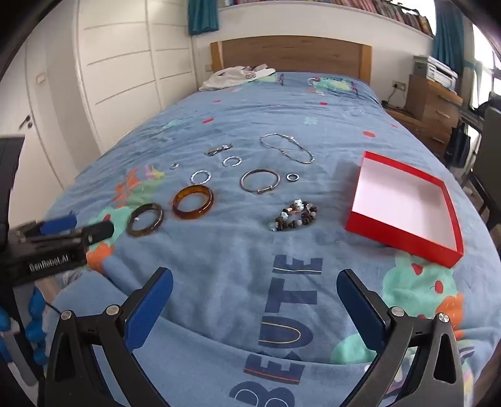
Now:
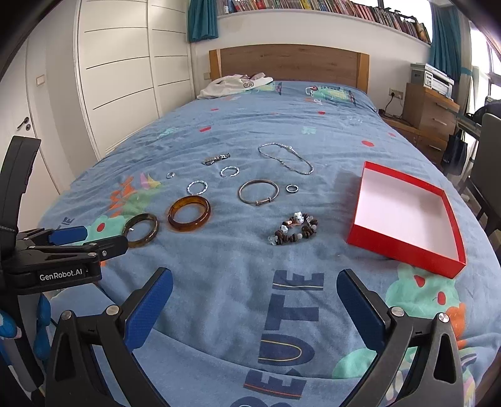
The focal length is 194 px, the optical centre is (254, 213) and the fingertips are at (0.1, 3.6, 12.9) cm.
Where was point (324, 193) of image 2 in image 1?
[324, 182]
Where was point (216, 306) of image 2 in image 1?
[218, 289]
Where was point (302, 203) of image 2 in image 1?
[301, 191]
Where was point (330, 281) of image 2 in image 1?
[329, 266]
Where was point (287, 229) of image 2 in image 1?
[287, 216]
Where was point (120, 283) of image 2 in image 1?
[126, 271]
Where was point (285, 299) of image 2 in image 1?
[285, 282]
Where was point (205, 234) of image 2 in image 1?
[208, 221]
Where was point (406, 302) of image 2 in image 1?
[403, 289]
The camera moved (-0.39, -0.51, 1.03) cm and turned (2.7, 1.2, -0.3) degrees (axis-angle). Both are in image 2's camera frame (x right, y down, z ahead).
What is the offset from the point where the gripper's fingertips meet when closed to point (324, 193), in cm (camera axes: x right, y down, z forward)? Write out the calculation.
In image 1: (324, 182)
Lens distortion: small
Without the rotation = (324, 182) rotated by (-2.7, -1.2, 0.3) degrees = (319, 192)
Shift in x = 319 - 324 = -5 px, too small to triangulate
Depth: about 31.6 cm
Right of the camera: about 12.0 cm
Down from the camera: about -3.4 cm
From the fingertips = (right, down, depth) - fingertips = (12.0, -3.4, 31.6) - (0.1, 3.6, 12.9) = (11.9, -7.0, 18.7) cm
Is that point where the fingertips would close? no
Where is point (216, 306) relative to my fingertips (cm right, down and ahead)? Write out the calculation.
In image 1: (218, 289)
Lens distortion: too large to triangulate
Depth: about 19.9 cm
Right of the camera: about -4.4 cm
Down from the camera: about 10.5 cm
From the fingertips = (right, down, depth) - fingertips = (-4.4, 10.5, 19.9) - (0.1, 3.6, 12.9) = (-4.5, 6.9, 7.0) cm
Is that point where the fingertips would close? no
